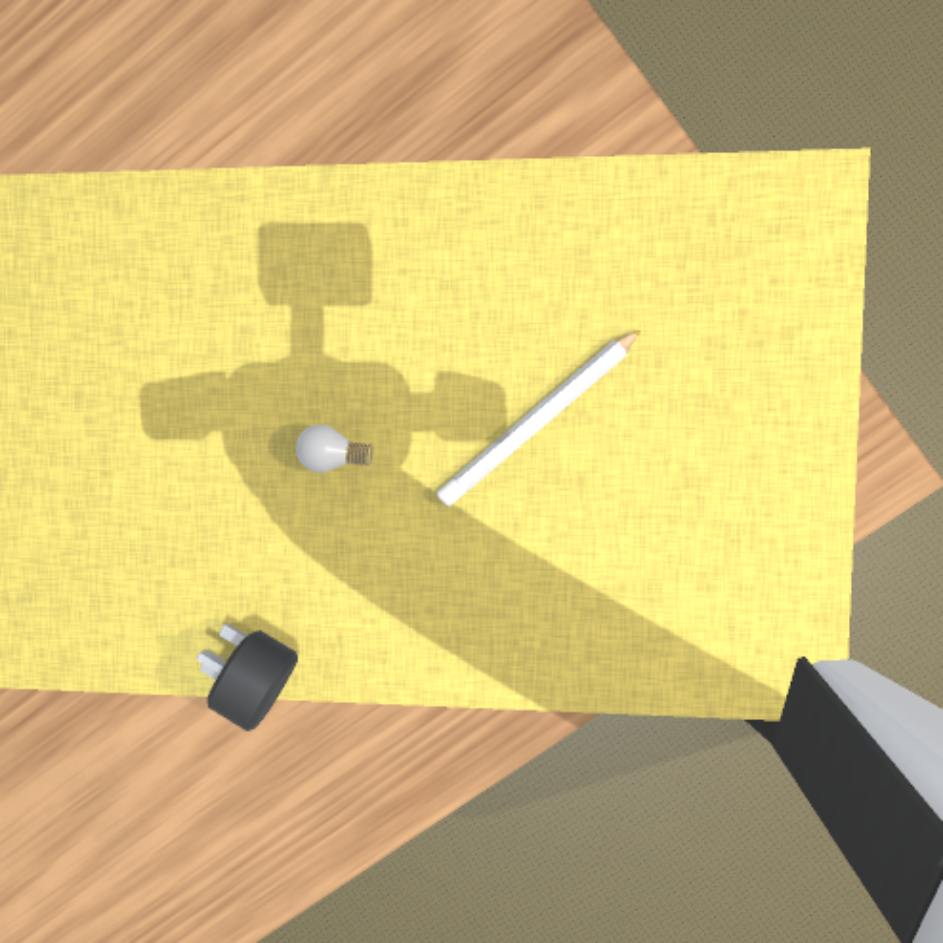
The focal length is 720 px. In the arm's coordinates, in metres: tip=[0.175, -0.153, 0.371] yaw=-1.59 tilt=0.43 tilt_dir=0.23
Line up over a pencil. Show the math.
Pencil: pixel (537, 419)
Spot straight below the gripper: (452, 529)
Error right in the image ≈ 0.044 m
Error up in the image ≈ 0.056 m
Image right, in the arm's axes = (cos(yaw), sin(yaw)) = (cos(-1.59), sin(-1.59)) = (-0.019, -1.000)
Image up, in the arm's axes = (-sin(yaw), cos(yaw)) = (1.000, -0.019)
Move = error right × image right + error up × image up = 0.044 × (-0.019, -1.000) + 0.056 × (1.000, -0.019) = (0.055, -0.045) m
Target = tip + move = (0.175, -0.153) + (0.055, -0.045) = (0.230, -0.198) m
Distance to move = √(0.055² + (-0.045)²) = 0.071 m
Lined up already (within 0.02 m)? 0.071 ≥ 0.02, so no
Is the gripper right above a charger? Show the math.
Charger: pixel (247, 676)
Spot straight below the gripper: (452, 529)
Error right in the image ≈ -0.100 m
Error up in the image ≈ -0.067 m
Image right, in the arm's axes = (cos(yaw), sin(yaw)) = (cos(-1.59), sin(-1.59)) = (-0.019, -1.000)
Image up, in the arm's axes = (-sin(yaw), cos(yaw)) = (1.000, -0.019)
Move = error right × image right + error up × image up = -0.100 × (-0.019, -1.000) + (-0.067) × (1.000, -0.019) = (-0.065, 0.101) m
Target = tip + move = (0.175, -0.153) + (-0.065, 0.101) = (0.110, -0.052) m
Distance to move = √((-0.065)² + 0.101²) = 0.120 m
Lined up (within 0.02 m)? 0.120 ≥ 0.02, so no
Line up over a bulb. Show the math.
Bulb: pixel (329, 449)
Spot straight below the gripper: (452, 529)
Error right in the image ≈ -0.060 m
Error up in the image ≈ 0.043 m
Image right, in the arm's axes = (cos(yaw), sin(yaw)) = (cos(-1.59), sin(-1.59)) = (-0.019, -1.000)
Image up, in the arm's axes = (-sin(yaw), cos(yaw)) = (1.000, -0.019)
Move = error right × image right + error up × image up = -0.060 × (-0.019, -1.000) + 0.043 × (1.000, -0.019) = (0.044, 0.059) m
Target = tip + move = (0.175, -0.153) + (0.044, 0.059) = (0.219, -0.094) m
Distance to move = √(0.044² + 0.059²) = 0.074 m
Lined up already (within 0.02 m)? 0.074 ≥ 0.02, so no
